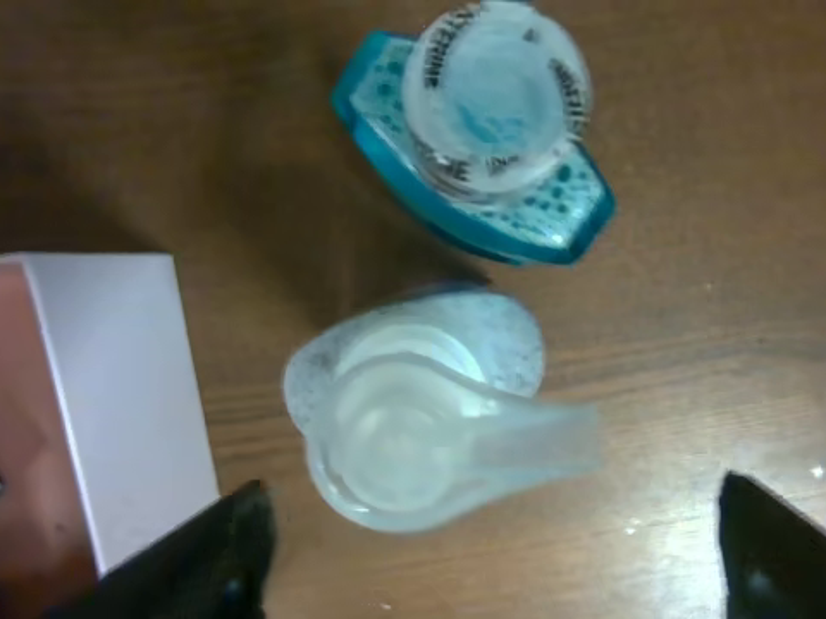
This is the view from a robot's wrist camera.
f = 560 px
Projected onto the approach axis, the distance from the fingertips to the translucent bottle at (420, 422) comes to 18 mm.
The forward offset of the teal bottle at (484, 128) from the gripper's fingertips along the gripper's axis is 24 mm.
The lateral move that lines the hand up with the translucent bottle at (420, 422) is 11 mm to the left.
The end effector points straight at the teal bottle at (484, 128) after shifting 1 mm to the right and 60 mm up.
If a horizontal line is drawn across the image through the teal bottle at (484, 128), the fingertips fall below it.
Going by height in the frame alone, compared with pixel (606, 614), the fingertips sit higher.
